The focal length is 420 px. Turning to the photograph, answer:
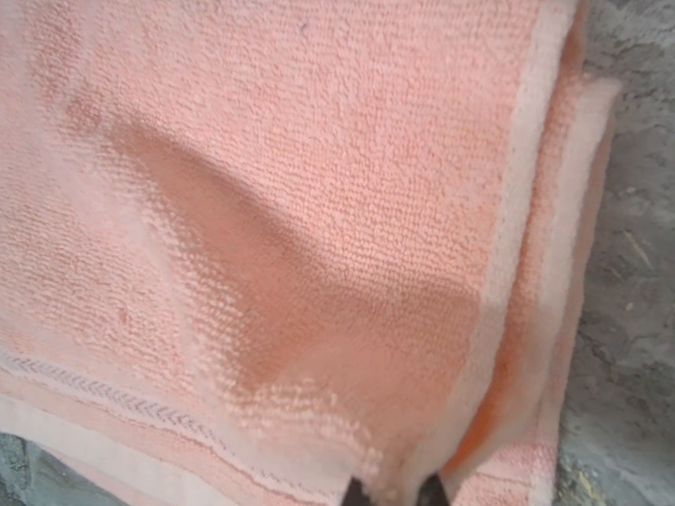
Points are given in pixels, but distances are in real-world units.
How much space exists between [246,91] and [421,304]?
0.086 m

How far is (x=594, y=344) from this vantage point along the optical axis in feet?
0.366

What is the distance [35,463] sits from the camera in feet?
0.856

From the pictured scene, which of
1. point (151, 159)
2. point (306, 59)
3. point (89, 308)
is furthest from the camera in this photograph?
point (89, 308)

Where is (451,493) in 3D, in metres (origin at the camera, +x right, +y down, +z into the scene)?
(0.028, 0.054, 0.097)

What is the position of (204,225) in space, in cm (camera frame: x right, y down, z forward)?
(-4.1, -0.8, 13.9)

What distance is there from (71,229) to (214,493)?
0.114m

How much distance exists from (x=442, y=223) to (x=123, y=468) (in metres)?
0.183

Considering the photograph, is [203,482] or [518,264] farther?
[203,482]

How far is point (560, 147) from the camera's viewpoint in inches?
3.87

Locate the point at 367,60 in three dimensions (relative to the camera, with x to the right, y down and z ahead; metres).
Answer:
(0.009, -0.052, 0.120)

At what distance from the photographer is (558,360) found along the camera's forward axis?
113mm

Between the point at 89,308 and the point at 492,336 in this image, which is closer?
the point at 492,336

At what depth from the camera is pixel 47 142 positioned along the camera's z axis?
0.184 metres

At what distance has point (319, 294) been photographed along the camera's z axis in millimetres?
129

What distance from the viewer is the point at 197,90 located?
15.1 centimetres

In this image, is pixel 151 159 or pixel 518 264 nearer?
pixel 518 264

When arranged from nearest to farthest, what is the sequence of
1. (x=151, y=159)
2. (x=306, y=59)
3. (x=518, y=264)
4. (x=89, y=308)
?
(x=518, y=264)
(x=306, y=59)
(x=151, y=159)
(x=89, y=308)

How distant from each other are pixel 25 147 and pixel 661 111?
9.22 inches

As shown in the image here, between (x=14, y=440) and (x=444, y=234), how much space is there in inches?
11.24

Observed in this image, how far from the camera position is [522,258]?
0.104m

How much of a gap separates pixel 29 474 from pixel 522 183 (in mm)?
305

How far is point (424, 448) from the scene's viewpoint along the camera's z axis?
86mm
